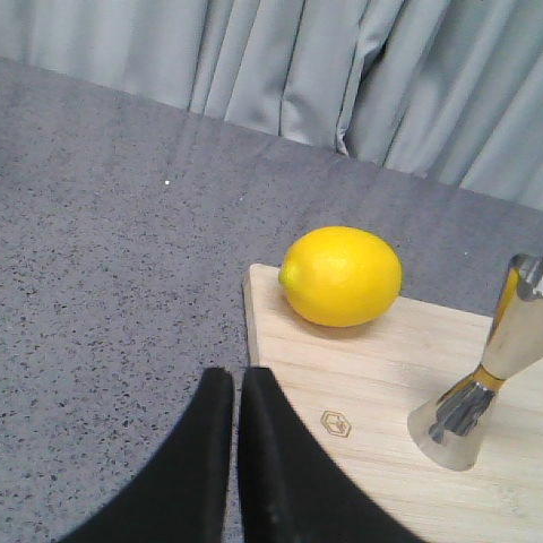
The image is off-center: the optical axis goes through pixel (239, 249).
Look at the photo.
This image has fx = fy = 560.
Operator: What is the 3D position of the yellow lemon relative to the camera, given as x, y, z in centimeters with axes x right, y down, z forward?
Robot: (6.1, 1.7, 33.5)
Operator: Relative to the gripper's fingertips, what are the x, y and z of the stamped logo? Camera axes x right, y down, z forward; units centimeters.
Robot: (5.3, 6.2, 18.9)
